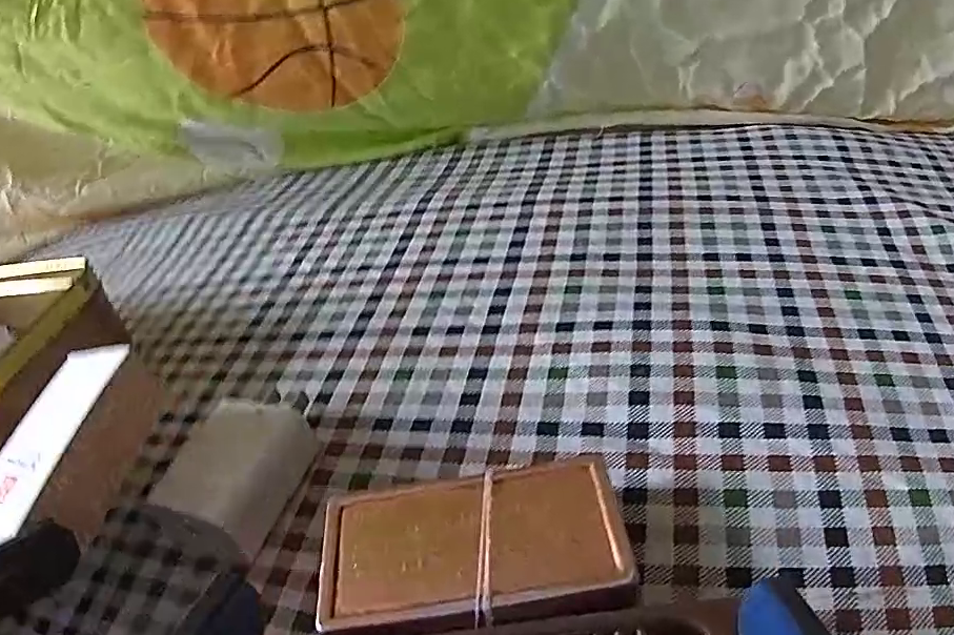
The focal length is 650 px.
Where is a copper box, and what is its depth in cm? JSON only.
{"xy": [400, 554], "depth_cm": 14.9}
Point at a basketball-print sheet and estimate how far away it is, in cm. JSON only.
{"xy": [173, 4], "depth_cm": 28.4}
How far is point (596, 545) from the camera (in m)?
0.14
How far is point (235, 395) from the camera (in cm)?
23.6
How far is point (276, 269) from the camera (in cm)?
30.6
